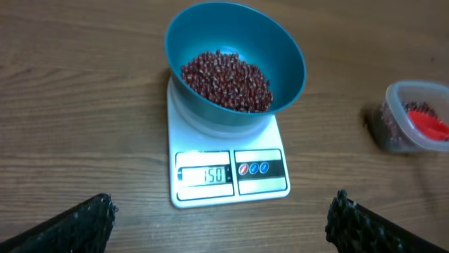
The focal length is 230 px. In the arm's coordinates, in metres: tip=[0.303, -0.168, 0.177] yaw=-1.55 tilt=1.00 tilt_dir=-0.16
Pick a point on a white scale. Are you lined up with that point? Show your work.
White scale: at (228, 164)
Going straight down, the gripper lands at: (177, 236)
Gap right in the image ≈ 0.052 m
Gap up in the image ≈ 0.082 m
Image right, in the arm's axes = (cos(yaw), sin(yaw)) = (cos(-1.55), sin(-1.55)) = (0.021, -1.000)
Image up, in the arm's axes = (-sin(yaw), cos(yaw)) = (1.000, 0.021)
Move = gap right * image right + gap up * image up = 0.052 * (0.021, -1.000) + 0.082 * (1.000, 0.021) = (0.083, -0.050) m
New position = tip + move = (0.303, -0.168) + (0.083, -0.050) = (0.386, -0.218) m
Distance to move = sqrt(0.083^2 + (-0.050)^2) = 0.097 m
Lined up (within 0.02 m)? 0.097 >= 0.02, so no
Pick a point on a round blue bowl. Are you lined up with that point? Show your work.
Round blue bowl: at (225, 27)
Going straight down, the gripper lands at: (177, 236)
Gap right in the image ≈ 0.028 m
Gap up in the image ≈ 0.259 m
Image right, in the arm's axes = (cos(yaw), sin(yaw)) = (cos(-1.55), sin(-1.55)) = (0.021, -1.000)
Image up, in the arm's axes = (-sin(yaw), cos(yaw)) = (1.000, 0.021)
Move = gap right * image right + gap up * image up = 0.028 * (0.021, -1.000) + 0.259 * (1.000, 0.021) = (0.260, -0.023) m
New position = tip + move = (0.303, -0.168) + (0.260, -0.023) = (0.563, -0.191) m
Distance to move = sqrt(0.260^2 + (-0.023)^2) = 0.261 m
Lined up (within 0.02 m)? 0.261 >= 0.02, so no
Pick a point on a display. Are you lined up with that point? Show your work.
Display: at (203, 176)
Going straight down, the gripper lands at: (177, 236)
Gap right in the image ≈ 0.022 m
Gap up in the image ≈ 0.066 m
Image right, in the arm's axes = (cos(yaw), sin(yaw)) = (cos(-1.55), sin(-1.55)) = (0.021, -1.000)
Image up, in the arm's axes = (-sin(yaw), cos(yaw)) = (1.000, 0.021)
Move = gap right * image right + gap up * image up = 0.022 * (0.021, -1.000) + 0.066 * (1.000, 0.021) = (0.066, -0.021) m
New position = tip + move = (0.303, -0.168) + (0.066, -0.021) = (0.369, -0.189) m
Distance to move = sqrt(0.066^2 + (-0.021)^2) = 0.069 m
Lined up (within 0.02 m)? 0.069 >= 0.02, so no
